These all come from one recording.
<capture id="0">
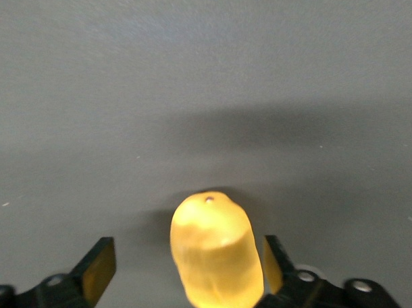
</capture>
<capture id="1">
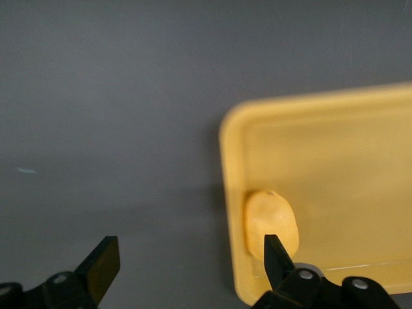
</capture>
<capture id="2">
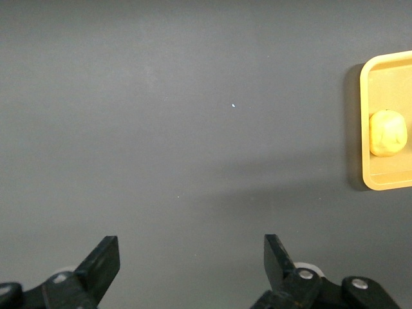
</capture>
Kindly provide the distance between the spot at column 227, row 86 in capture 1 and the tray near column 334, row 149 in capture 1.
Roughly 6.0 inches in a straight line.
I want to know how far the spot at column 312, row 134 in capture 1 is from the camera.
Somewhere near 11.7 inches.
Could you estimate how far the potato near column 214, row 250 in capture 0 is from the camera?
6.1 inches.
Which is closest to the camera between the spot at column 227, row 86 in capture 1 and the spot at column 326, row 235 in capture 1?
The spot at column 227, row 86 in capture 1, I think.
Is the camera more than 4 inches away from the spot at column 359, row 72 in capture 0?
yes
